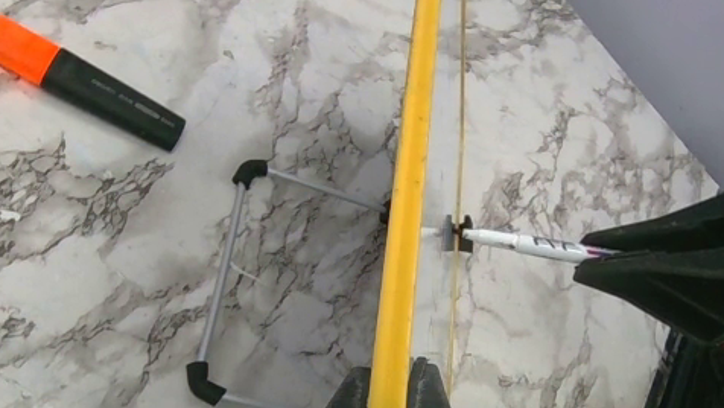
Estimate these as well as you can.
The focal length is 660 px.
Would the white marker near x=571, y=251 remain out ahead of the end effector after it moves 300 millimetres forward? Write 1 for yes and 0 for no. 0
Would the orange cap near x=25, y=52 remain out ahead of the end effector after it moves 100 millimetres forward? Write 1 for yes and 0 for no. 1
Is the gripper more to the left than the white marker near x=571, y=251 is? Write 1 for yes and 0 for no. 1
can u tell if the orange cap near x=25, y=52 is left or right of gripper left
